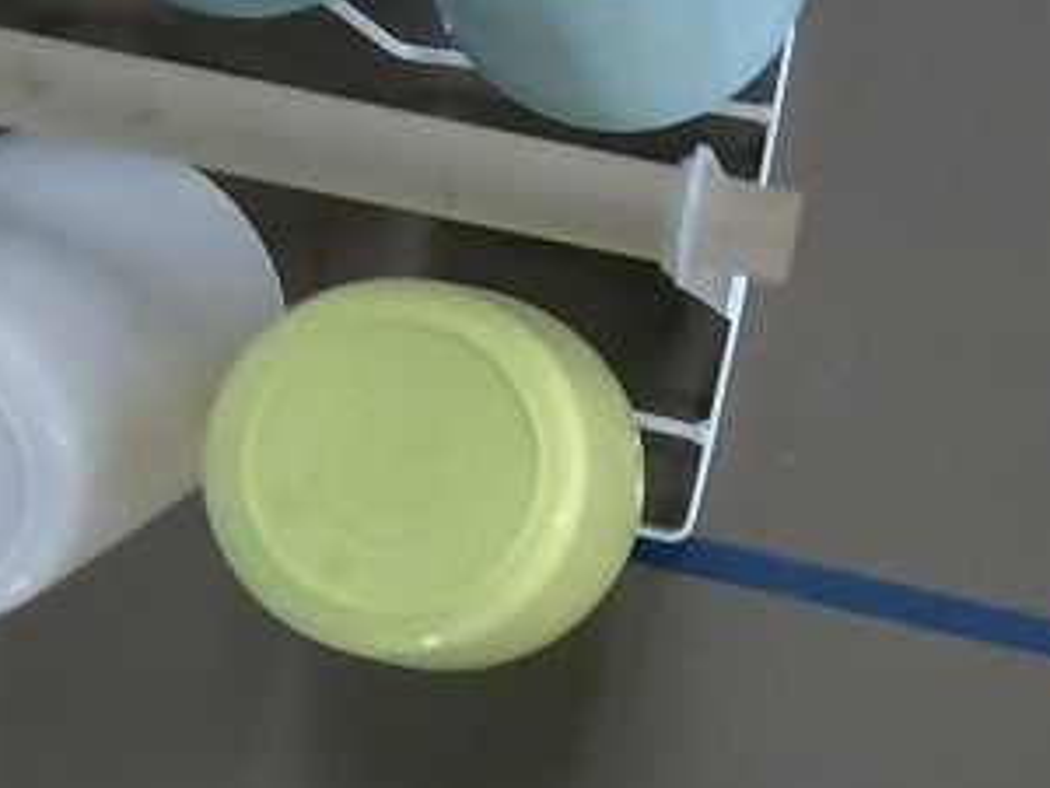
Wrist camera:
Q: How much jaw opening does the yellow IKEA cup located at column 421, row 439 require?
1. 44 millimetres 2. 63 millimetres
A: 2
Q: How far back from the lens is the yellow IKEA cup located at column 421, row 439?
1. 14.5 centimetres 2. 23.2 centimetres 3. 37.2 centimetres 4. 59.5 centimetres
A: 2
